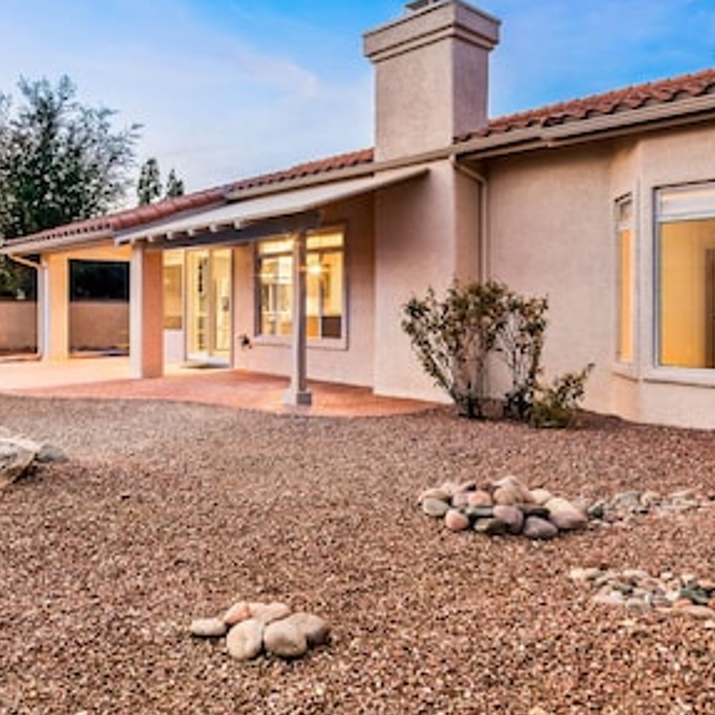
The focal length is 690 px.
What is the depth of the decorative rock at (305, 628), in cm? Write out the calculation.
Endpoints: (295, 611), (326, 644)
Physical span ≈ 25.5 cm
Apparent span = √((326 − 295)² + (644 − 611)²) = 45 px
Depth = focal length × physical span / apparent span = 690 × 25.5 / 45 = 391.0 cm
